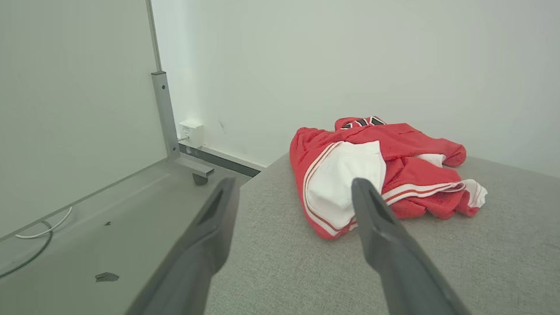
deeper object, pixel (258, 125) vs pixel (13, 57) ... Pixel (258, 125)
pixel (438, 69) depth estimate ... 24.9 in
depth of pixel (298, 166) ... 14.8 in
